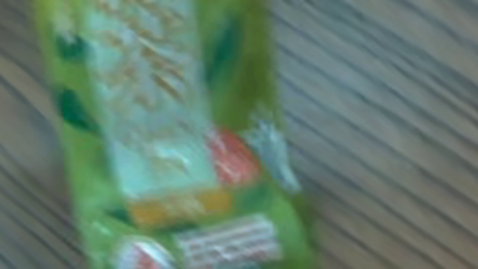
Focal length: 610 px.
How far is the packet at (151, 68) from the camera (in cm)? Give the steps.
Actual span: about 5.6 cm
Endpoints: (51, 85), (271, 48)
Span in pixels = sqrt((271 - 51)^2 + (85 - 48)^2) = 223 px
Depth = focal length * actual span / span in pixels = 610 * 5.6 / 223 = 15.3 cm
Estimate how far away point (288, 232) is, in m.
0.149
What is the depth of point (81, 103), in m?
0.148
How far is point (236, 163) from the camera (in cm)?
14.7
